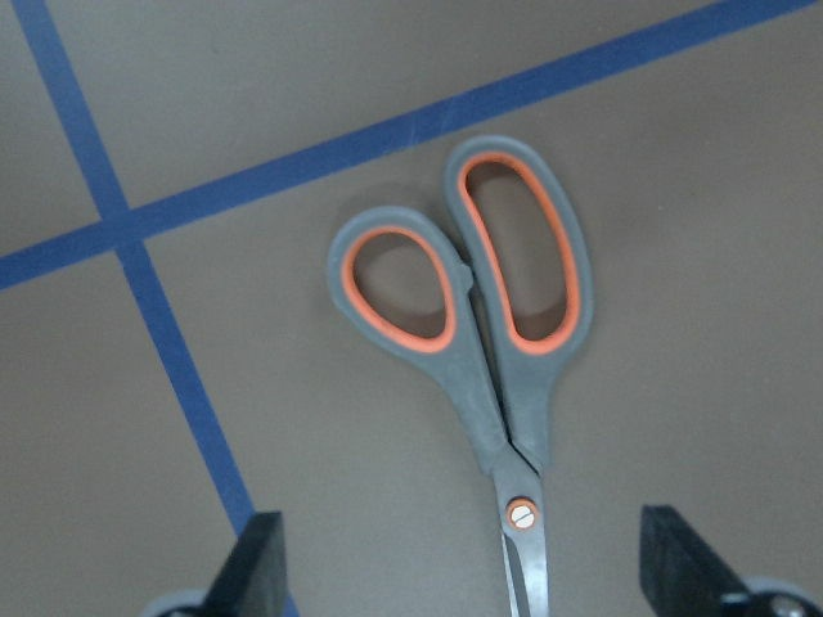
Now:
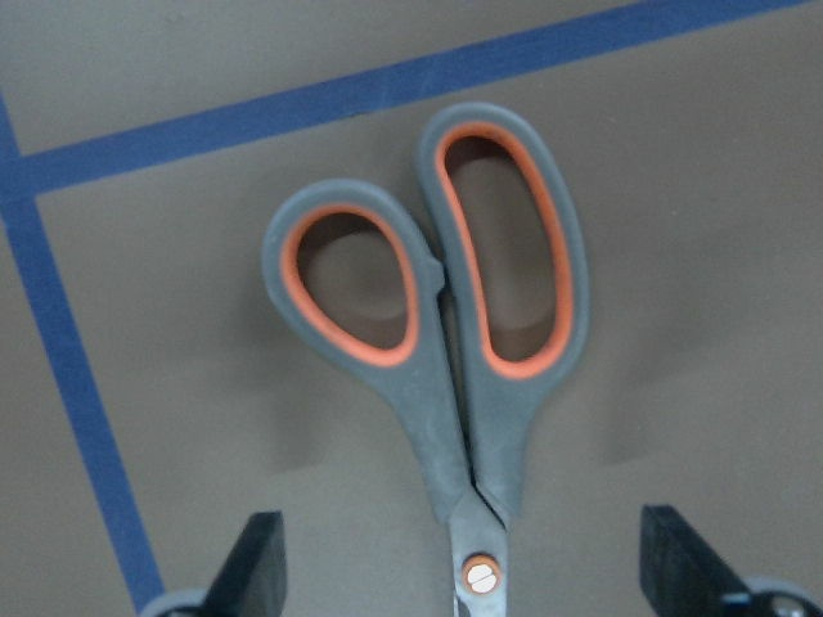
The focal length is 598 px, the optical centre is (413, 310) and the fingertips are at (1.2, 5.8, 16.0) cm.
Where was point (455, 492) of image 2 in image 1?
[495, 448]
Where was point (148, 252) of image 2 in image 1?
[235, 277]
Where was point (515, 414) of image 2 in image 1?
[539, 382]
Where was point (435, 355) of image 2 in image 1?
[470, 340]
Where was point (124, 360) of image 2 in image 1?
[223, 364]
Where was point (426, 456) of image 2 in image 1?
[469, 422]
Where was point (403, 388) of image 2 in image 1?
[446, 368]
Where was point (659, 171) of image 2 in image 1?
[644, 175]
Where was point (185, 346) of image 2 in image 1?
[270, 349]
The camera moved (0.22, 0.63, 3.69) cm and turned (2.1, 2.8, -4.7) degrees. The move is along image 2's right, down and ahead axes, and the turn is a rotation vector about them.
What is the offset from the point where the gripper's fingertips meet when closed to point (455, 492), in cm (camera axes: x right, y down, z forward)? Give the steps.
Same point in image 1: (495, 448)
Lens distortion: small
Without the rotation = (495, 448) rotated by (-2.1, -2.8, 4.7) degrees = (454, 476)
Disparity in y = 476 - 492 = -16 px
Pixels from centre = 476 - 310 = 166 px
Depth = (focal length · move down - pixels from centre · move ahead) / disparity = (598 · 0.63 - 166 · 3.69) / (-16) = (376.74 - 612.54) / (-16) = -235.8 / (-16) = 14.7 cm
Right of the camera = (x - centre x) · depth / focal length = (455 - 413) · 14.7 / 598 = 1.0 cm
Down from the camera = (y - centre y) · depth / focal length = (492 - 310) · 14.7 / 598 = 4.5 cm
From the fingertips = (right, down, depth) - fingertips = (1.0, 4.5, 14.7) - (1.2, 5.8, 16.0) = (-0.2, -1.3, -1.3) cm
Is that point where the fingertips would close? maybe
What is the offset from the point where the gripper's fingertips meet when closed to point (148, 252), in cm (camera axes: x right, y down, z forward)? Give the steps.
Same point in image 1: (235, 277)
Lens distortion: small
Without the rotation = (235, 277) rotated by (-2.1, -2.8, 4.7) degrees = (206, 283)
Disparity in x = 206 - 148 = 58 px
Pixels from centre = 206 - 413 = -207 px
Depth = (focal length · move right - pixels from centre · move ahead) / disparity = (598 · 0.22 - (-207) · 3.69) / 58 = (131.56 - (-763.83)) / 58 = 895.39 / 58 = 15.4 cm
Right of the camera = (x - centre x) · depth / focal length = (148 - 413) · 15.4 / 598 = -6.8 cm
Down from the camera = (y - centre y) · depth / focal length = (252 - 310) · 15.4 / 598 = -1.5 cm
From the fingertips = (right, down, depth) - fingertips = (-6.8, -1.5, 15.4) - (1.2, 5.8, 16.0) = (-8.0, -7.3, -0.6) cm
Is that point where the fingertips would close? no
